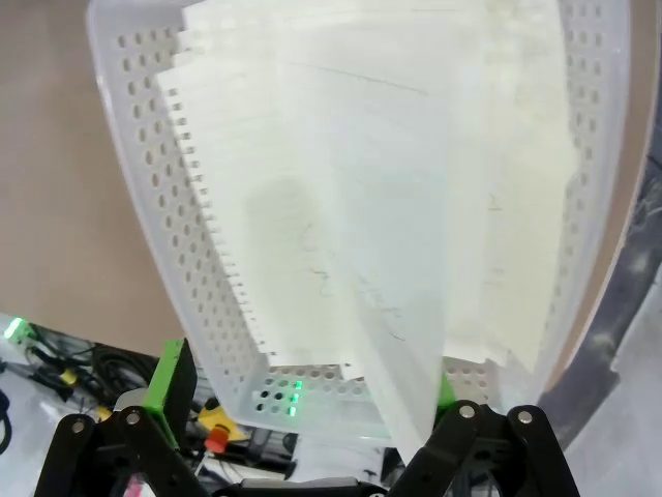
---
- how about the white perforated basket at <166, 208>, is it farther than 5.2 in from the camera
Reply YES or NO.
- YES.
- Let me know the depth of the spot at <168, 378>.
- About 4.3 in.
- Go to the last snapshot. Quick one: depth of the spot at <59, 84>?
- About 8.2 in.
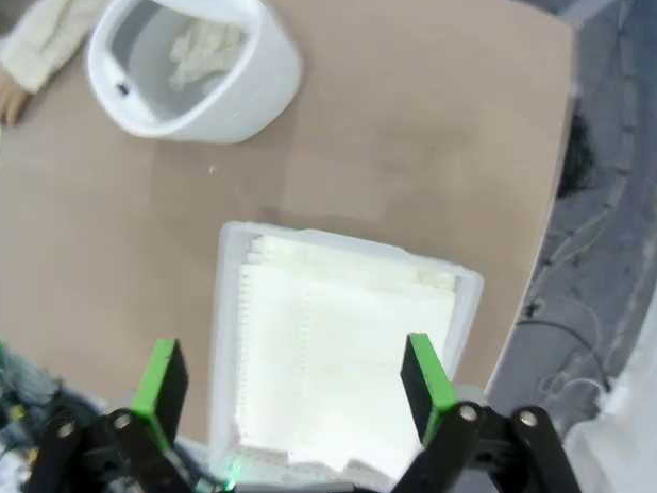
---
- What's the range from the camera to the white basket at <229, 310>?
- About 13.3 in.
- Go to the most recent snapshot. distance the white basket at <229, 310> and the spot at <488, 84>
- About 12.7 in.
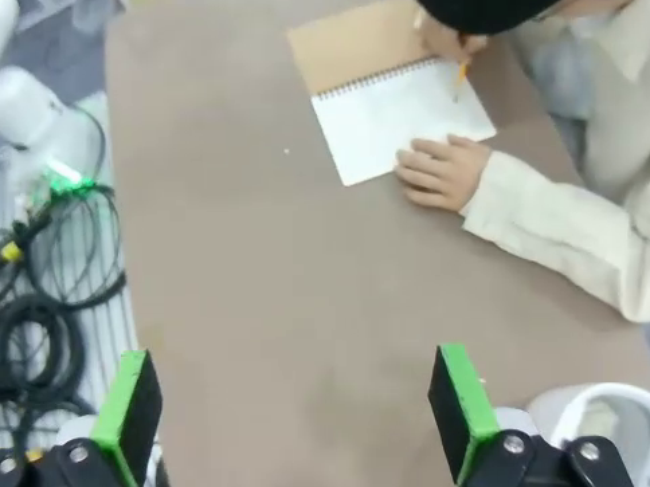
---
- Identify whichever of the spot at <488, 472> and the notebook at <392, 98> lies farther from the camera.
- The notebook at <392, 98>.
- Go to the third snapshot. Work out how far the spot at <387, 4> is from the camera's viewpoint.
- About 26.8 in.
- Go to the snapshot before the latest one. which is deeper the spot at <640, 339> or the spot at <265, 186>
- The spot at <640, 339>.
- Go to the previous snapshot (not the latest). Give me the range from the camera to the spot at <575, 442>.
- About 46.8 in.
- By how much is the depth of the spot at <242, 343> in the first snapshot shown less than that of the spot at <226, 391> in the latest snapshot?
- 11.0 in.
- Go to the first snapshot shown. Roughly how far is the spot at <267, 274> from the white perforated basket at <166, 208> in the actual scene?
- About 3.1 in.
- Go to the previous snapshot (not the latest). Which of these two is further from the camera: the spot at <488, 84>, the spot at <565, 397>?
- The spot at <565, 397>.
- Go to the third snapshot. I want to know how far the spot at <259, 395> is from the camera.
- About 21.1 in.
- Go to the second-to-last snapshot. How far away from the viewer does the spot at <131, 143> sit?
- About 15.0 in.
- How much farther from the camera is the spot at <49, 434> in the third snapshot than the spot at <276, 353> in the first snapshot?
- 16.4 in.
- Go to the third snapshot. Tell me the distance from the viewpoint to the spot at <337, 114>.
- About 24.8 in.
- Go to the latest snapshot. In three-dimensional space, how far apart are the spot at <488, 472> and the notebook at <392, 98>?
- About 23.5 in.
